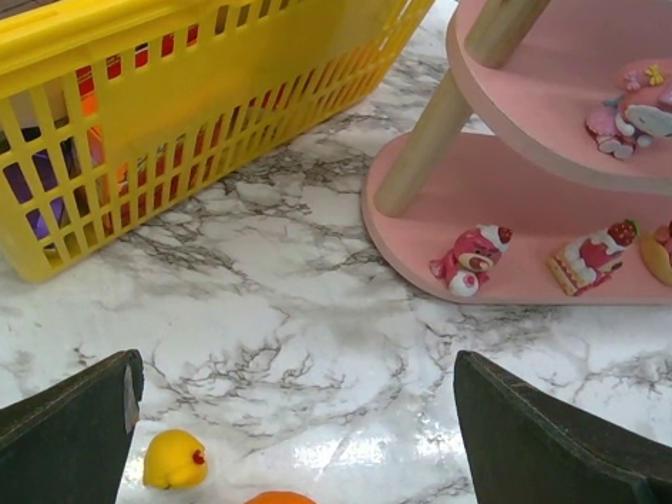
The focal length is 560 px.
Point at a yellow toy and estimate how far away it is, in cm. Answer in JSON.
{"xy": [175, 456], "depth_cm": 33.0}
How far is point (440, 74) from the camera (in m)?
0.620
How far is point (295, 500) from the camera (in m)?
0.338
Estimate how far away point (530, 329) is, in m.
0.504
